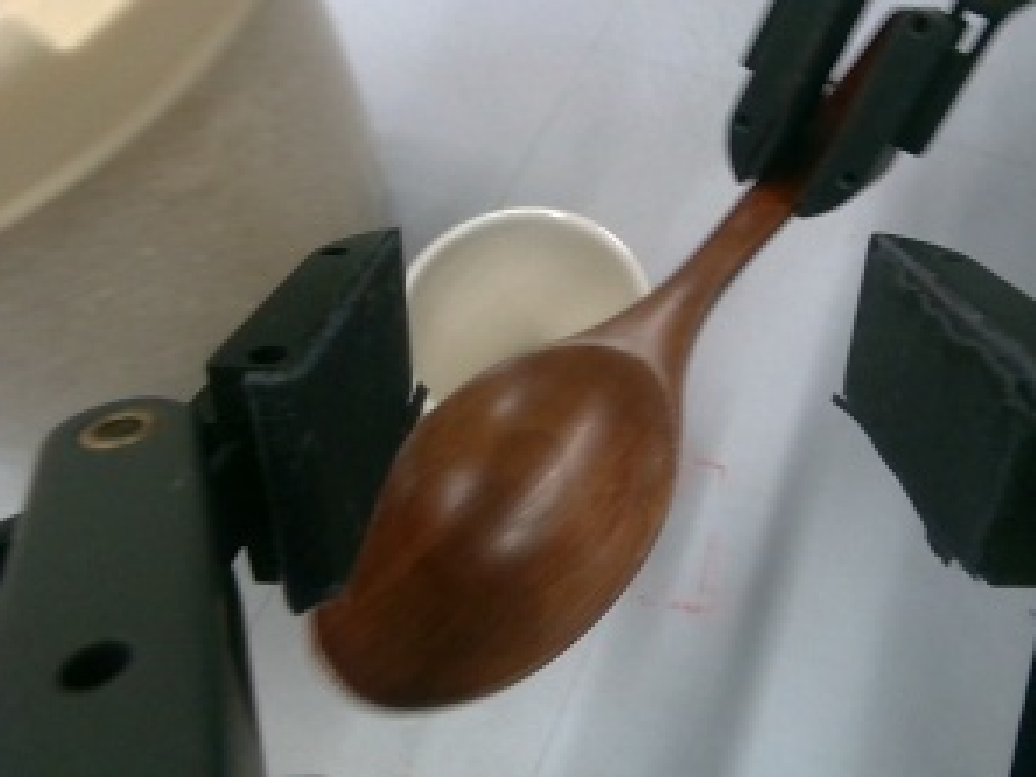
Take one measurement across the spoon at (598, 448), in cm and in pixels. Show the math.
Actual size: about 3.5 cm
Endpoints: (471, 382), (670, 485)
Size in pixels = sqrt((670 - 471)^2 + (485 - 382)^2) = 224 px
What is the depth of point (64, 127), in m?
0.124
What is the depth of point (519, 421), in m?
0.110
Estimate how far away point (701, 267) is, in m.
0.142
